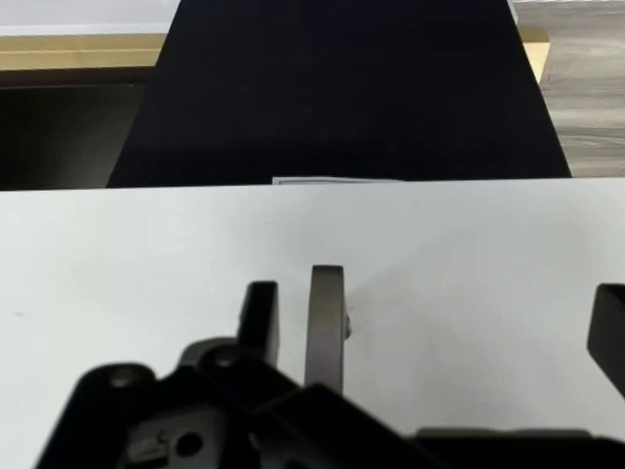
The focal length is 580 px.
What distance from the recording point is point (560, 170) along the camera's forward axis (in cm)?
41.1

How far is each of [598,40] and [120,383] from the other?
1839mm

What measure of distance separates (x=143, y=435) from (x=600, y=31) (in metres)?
1.832

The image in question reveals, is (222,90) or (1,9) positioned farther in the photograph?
(1,9)

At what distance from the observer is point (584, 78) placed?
1723 mm

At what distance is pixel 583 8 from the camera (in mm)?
1571

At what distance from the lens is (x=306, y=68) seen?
1.647ft

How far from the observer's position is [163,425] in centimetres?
10.9

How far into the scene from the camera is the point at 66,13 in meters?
0.736

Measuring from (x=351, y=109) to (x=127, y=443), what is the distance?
397 mm

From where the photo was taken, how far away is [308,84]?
0.486m

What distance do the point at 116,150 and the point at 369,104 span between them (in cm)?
42.5

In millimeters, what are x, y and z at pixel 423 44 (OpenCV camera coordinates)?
(99, -169, 520)

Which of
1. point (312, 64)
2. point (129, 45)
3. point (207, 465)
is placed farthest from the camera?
point (129, 45)

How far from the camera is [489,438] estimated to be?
94mm

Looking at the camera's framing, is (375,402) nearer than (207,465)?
No

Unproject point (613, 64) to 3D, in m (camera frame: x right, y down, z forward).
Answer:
(0.879, -0.496, 1.686)

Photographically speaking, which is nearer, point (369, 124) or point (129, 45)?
point (369, 124)

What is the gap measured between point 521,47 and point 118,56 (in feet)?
1.510

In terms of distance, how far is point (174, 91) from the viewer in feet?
1.597

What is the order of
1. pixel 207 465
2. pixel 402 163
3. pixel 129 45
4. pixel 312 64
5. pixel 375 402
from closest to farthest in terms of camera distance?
pixel 207 465, pixel 375 402, pixel 402 163, pixel 312 64, pixel 129 45

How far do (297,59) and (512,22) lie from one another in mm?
206

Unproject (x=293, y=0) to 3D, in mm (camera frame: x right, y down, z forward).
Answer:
(-19, -231, 580)
